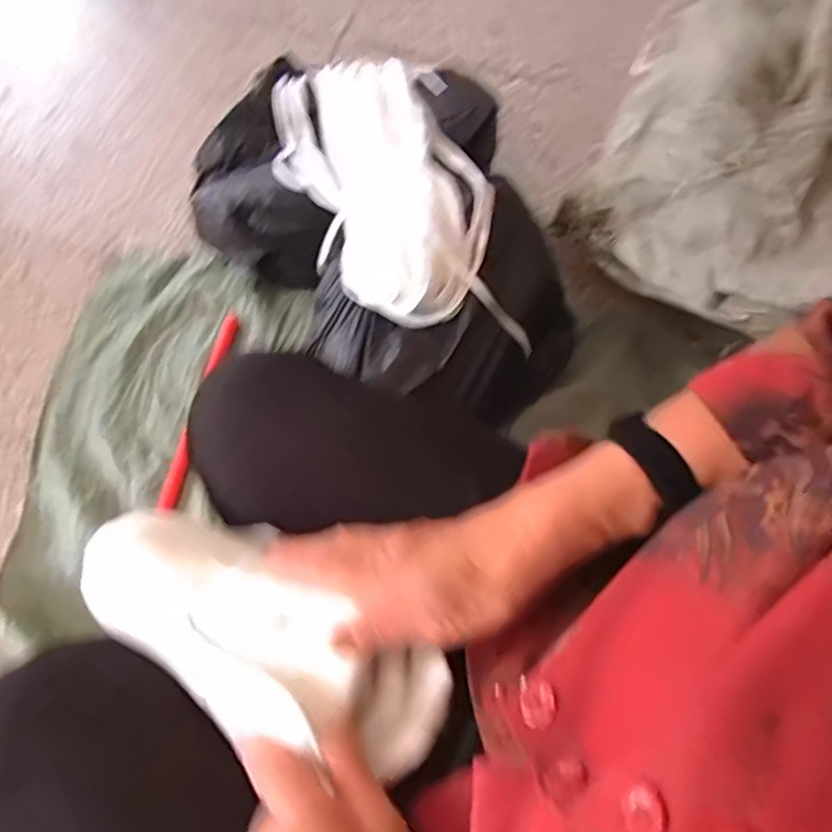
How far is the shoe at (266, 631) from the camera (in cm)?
35.7
